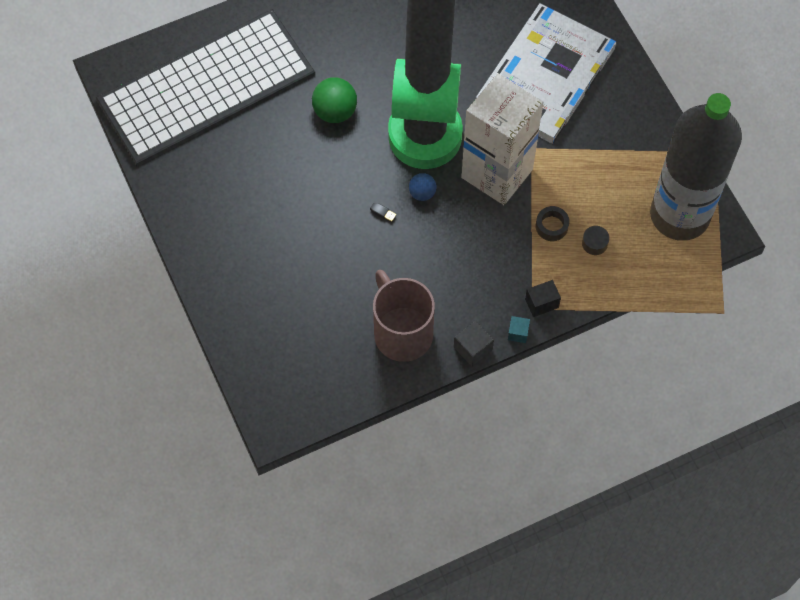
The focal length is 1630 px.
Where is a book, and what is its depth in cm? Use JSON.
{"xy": [555, 65], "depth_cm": 242.8}
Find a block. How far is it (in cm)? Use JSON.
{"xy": [518, 329], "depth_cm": 225.2}
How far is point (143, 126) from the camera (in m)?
2.39
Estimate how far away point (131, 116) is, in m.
2.40
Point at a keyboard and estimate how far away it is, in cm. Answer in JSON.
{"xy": [204, 87], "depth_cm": 241.8}
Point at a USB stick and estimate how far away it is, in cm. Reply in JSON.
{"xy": [382, 211], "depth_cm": 234.2}
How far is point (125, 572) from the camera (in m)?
2.91
